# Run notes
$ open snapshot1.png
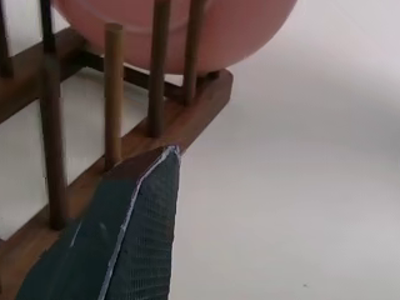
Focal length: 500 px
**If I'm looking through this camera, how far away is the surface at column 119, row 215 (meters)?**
approx. 0.073 meters

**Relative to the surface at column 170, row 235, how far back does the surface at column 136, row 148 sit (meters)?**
approx. 0.161 meters

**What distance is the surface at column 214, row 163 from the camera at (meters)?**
approx. 0.279 meters

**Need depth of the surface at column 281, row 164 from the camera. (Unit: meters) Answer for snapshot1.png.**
approx. 0.284 meters

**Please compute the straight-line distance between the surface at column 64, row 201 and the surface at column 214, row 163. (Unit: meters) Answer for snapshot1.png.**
approx. 0.098 meters

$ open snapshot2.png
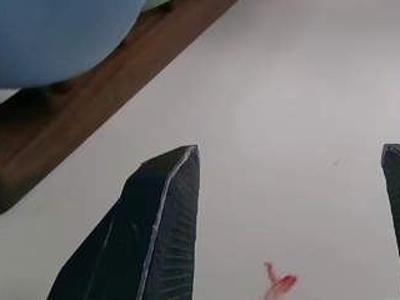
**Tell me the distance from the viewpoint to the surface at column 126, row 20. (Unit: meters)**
approx. 0.143 meters

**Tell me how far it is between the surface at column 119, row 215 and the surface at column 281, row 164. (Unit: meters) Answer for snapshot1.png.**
approx. 0.218 meters

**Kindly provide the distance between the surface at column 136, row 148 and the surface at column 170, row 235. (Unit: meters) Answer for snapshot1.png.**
approx. 0.164 meters

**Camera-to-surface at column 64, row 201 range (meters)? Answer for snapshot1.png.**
approx. 0.204 meters

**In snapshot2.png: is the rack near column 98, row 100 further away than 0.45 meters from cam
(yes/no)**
no

